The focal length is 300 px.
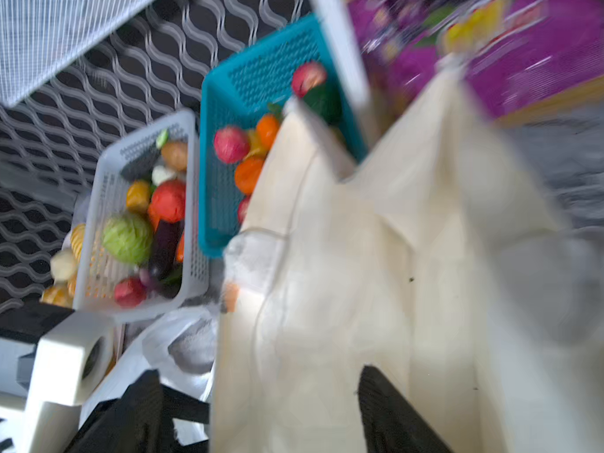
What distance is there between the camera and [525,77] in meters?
0.255

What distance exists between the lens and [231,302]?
0.636 feet

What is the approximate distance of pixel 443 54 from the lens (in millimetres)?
234

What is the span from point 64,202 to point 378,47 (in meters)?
0.909

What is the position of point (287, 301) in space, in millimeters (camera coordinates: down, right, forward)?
(51, -12, 215)

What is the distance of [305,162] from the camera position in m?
0.198

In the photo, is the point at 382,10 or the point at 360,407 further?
the point at 382,10

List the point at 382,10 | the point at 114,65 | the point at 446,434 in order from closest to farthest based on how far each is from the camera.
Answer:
the point at 446,434, the point at 382,10, the point at 114,65

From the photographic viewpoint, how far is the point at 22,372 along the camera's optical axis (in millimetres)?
113

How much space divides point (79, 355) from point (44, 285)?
0.811m

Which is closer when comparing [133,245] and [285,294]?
[285,294]

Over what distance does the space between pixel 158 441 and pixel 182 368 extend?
1.121 ft

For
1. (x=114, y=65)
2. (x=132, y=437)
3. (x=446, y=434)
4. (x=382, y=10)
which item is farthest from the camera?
(x=114, y=65)

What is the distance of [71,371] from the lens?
0.118 meters

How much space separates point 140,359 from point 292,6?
1.849 ft

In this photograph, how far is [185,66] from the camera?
1.710 feet

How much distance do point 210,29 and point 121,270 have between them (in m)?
0.465

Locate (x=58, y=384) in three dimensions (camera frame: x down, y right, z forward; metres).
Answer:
(0.065, -0.107, 0.117)

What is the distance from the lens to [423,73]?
23.7 centimetres

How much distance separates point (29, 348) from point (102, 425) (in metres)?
0.084

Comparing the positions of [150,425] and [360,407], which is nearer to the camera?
[150,425]

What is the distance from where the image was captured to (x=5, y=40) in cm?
29.0

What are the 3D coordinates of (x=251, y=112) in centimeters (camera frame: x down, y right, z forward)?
(-22.2, -10.9, 59.5)
